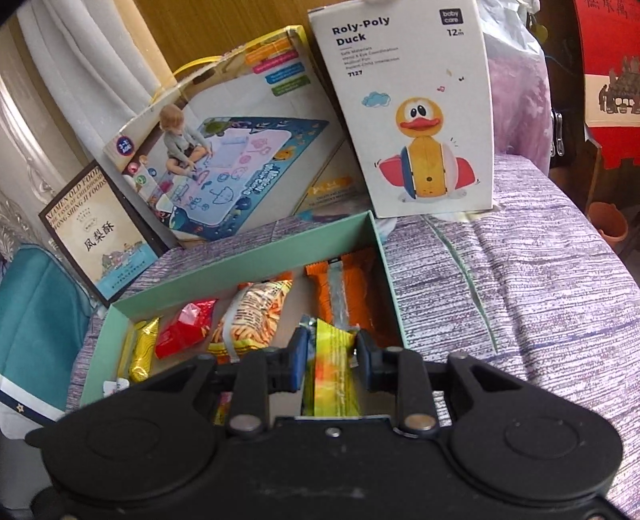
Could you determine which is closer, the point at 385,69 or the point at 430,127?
the point at 385,69

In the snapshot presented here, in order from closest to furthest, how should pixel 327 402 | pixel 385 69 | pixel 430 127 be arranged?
1. pixel 327 402
2. pixel 385 69
3. pixel 430 127

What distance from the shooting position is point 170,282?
1.029 ft

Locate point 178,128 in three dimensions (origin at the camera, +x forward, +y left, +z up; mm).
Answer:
(301, 186, 165)

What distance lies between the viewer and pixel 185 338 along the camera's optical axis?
0.939 feet

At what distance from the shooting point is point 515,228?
26.9 cm

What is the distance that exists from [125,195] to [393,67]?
1.417 feet

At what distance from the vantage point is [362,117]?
248 millimetres

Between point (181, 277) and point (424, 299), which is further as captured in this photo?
point (181, 277)

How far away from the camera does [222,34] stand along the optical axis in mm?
267

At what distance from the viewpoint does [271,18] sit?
25.8 cm

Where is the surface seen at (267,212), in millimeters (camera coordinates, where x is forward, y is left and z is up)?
(405, 90, 72)

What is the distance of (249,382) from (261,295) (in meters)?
0.204

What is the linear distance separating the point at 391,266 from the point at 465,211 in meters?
0.109

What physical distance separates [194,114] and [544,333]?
0.416 metres

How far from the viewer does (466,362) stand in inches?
3.19

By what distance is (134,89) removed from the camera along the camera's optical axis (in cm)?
28.3

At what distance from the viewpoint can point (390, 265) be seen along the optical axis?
0.291 metres

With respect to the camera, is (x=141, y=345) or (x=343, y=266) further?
(x=141, y=345)

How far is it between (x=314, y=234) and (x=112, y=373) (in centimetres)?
33.2

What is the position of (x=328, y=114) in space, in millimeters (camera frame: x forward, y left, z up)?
(303, 4, 167)

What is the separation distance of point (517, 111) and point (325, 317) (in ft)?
1.304

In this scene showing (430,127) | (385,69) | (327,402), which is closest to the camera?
(327,402)
